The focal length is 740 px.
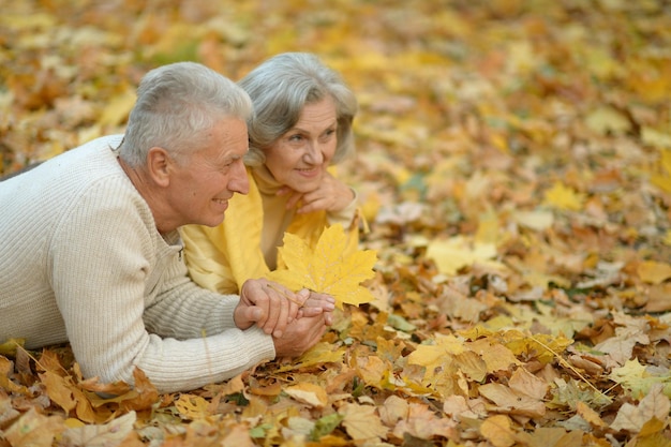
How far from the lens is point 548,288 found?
3594mm

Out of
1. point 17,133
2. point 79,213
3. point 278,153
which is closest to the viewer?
point 79,213

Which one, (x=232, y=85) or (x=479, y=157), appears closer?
(x=232, y=85)

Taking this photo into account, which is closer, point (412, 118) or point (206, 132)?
point (206, 132)

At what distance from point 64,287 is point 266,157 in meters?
1.10

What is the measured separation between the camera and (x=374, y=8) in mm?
8016

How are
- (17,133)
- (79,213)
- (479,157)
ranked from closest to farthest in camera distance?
1. (79,213)
2. (17,133)
3. (479,157)

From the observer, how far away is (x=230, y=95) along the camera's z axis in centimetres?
225

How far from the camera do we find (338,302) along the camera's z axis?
2.61 m

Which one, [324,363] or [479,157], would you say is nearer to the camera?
[324,363]

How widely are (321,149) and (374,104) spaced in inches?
117

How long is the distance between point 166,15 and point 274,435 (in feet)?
18.3

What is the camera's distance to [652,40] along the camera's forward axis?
23.7 feet

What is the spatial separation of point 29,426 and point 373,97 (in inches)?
175

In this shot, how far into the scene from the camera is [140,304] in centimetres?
230

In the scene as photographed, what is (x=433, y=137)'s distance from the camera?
551 centimetres

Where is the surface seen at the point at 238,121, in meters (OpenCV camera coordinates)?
(-0.30, -0.31, 2.28)

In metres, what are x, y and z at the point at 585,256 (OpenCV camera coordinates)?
(1.31, 0.17, 3.89)

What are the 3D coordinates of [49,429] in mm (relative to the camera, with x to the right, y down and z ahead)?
(-788, 568, 2049)

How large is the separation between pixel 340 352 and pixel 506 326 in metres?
0.81

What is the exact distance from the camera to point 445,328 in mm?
3111

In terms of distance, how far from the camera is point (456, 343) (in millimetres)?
2666

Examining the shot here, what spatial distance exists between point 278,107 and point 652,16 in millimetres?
6329
